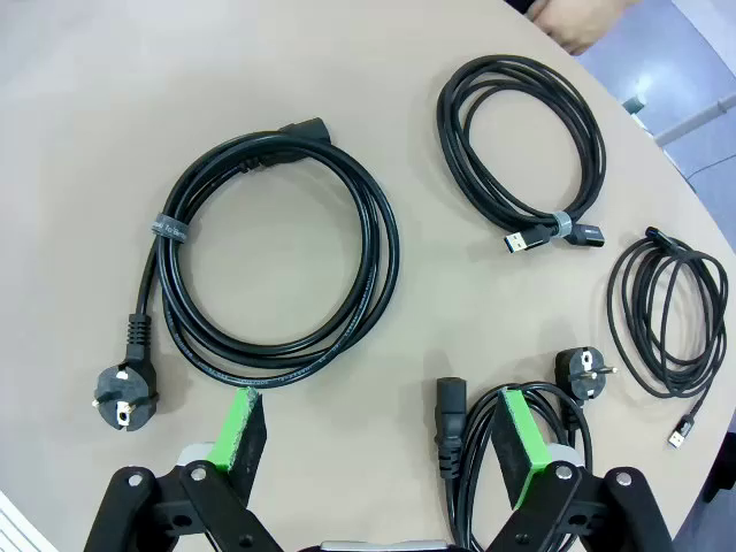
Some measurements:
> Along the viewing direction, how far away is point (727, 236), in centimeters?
145.9
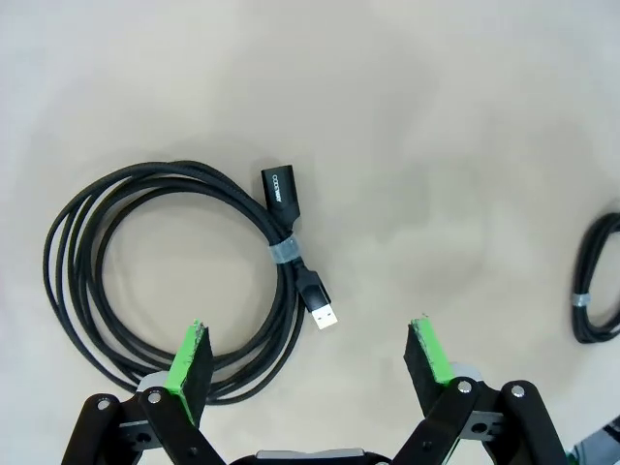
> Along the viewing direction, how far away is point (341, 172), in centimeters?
20.6
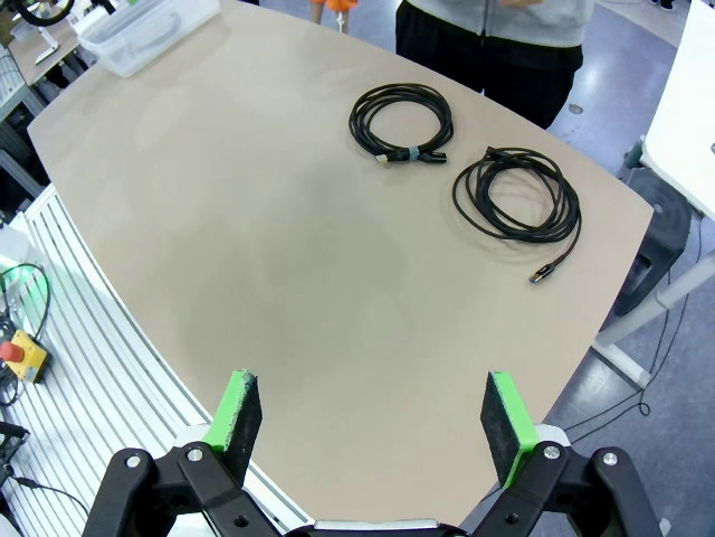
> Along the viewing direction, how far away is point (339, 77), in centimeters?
62.5
